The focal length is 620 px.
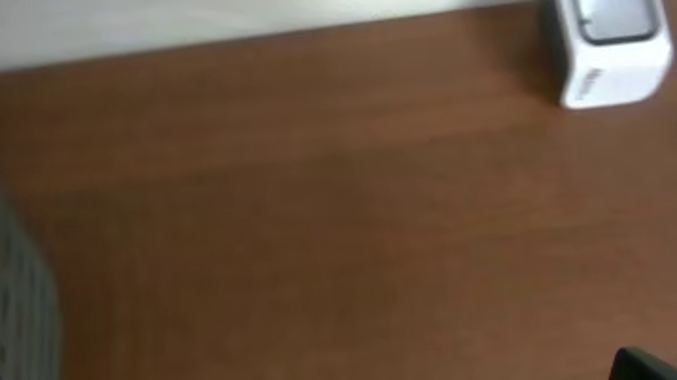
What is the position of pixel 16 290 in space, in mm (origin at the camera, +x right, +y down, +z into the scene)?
(-191, 59, 356)

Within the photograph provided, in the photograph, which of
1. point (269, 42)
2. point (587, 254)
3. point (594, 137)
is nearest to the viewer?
point (587, 254)

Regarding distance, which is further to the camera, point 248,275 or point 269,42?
point 269,42

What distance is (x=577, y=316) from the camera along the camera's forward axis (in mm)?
487

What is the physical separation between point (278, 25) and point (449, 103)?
0.631 ft

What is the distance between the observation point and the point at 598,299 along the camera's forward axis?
1.620 ft

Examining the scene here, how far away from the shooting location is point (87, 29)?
1.914 feet

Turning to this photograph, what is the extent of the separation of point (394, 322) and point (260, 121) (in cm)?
22.0

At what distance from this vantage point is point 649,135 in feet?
1.86

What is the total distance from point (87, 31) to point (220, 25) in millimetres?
129

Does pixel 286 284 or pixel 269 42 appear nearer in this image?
pixel 286 284

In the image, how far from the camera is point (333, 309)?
19.12 inches

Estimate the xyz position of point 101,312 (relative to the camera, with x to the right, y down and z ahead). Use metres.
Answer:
(-0.188, 0.097, 0.480)

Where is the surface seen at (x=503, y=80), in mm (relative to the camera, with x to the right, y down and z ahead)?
(158, -106, 596)

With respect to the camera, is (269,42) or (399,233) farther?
(269,42)

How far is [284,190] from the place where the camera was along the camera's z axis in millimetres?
535

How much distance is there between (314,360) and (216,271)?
0.11 meters

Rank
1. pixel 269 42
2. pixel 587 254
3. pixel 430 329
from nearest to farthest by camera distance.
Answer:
pixel 430 329 < pixel 587 254 < pixel 269 42

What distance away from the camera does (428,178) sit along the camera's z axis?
1.781 ft

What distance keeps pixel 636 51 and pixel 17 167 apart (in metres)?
0.56

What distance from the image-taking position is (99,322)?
0.48 meters

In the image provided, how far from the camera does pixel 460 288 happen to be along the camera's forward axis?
1.627ft

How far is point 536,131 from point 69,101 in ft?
1.45
